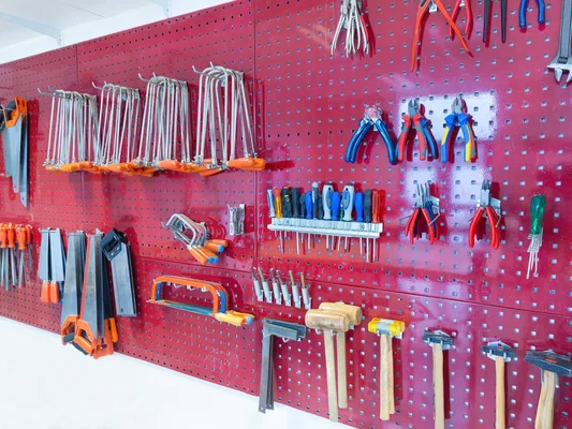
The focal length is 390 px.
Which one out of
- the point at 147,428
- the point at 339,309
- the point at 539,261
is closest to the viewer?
the point at 539,261

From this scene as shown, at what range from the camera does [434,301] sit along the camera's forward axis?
127 centimetres

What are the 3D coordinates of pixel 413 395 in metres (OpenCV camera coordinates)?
(0.44, 0.63, 1.34)

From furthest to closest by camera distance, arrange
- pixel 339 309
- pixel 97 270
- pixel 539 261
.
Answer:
1. pixel 97 270
2. pixel 339 309
3. pixel 539 261

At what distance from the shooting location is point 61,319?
2.11 metres

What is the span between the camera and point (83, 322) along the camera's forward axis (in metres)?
2.03

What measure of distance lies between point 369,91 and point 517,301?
815mm

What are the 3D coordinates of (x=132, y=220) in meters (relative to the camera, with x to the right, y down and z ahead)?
(-0.77, 0.03, 1.96)

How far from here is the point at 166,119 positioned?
172 centimetres

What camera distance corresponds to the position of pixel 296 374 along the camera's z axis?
1562 mm

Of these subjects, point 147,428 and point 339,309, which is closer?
point 339,309

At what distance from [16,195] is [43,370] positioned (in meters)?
1.07

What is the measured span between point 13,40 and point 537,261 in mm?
3032

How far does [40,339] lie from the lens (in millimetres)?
2350

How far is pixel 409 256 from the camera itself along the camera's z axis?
1301 mm

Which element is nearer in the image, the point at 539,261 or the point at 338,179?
the point at 539,261

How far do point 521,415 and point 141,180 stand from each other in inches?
70.2

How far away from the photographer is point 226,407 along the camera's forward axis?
169cm

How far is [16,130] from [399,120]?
7.26 ft

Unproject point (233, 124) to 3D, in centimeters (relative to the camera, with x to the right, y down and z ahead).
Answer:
(-20, -35, 152)

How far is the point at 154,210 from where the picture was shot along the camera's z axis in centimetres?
188

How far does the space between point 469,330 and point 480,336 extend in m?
0.03

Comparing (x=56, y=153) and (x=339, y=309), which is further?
(x=56, y=153)
